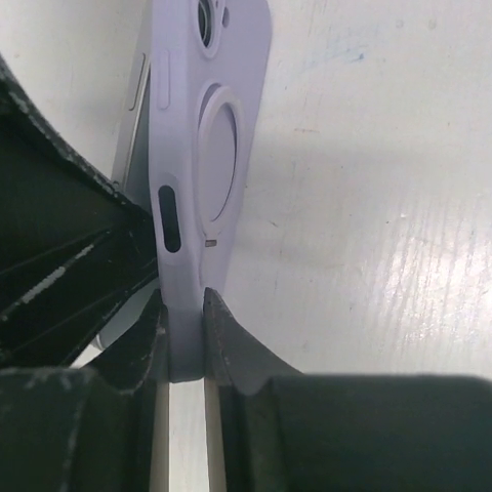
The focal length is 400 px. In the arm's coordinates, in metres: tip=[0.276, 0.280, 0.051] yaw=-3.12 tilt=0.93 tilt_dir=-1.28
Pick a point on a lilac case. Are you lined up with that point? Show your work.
Lilac case: pixel (209, 43)
Spot straight below the gripper: (218, 289)
Error right in the picture ≈ 0.015 m (as if seen from straight overhead; perspective puts the point's pixel left of the landing spot)
Error up in the picture ≈ 0.082 m
Picture right, in the arm's axes = (cos(yaw), sin(yaw)) = (cos(-3.12), sin(-3.12)) = (-1.000, -0.022)
Picture up, in the arm's axes = (-sin(yaw), cos(yaw)) = (0.022, -1.000)
Move = error right × picture right + error up × picture up = 0.015 × (-1.000, -0.022) + 0.082 × (0.022, -1.000) = (-0.013, -0.082) m
Target = tip + move = (0.276, 0.280) + (-0.013, -0.082) = (0.263, 0.198) m
Length of the move = √((-0.013)² + (-0.082)²) = 0.083 m
Lined up (within 0.02 m)? 0.083 ≥ 0.02, so no
